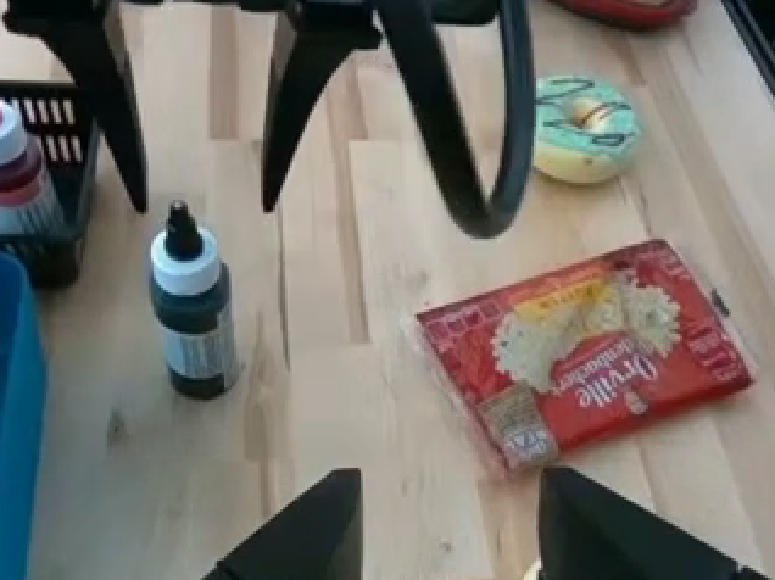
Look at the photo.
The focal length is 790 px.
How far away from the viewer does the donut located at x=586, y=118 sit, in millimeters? 496 mm
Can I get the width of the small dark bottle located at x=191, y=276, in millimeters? 31 mm
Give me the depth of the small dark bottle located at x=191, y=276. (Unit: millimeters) 318 mm
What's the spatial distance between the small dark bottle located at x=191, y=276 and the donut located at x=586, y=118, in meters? 0.296 m
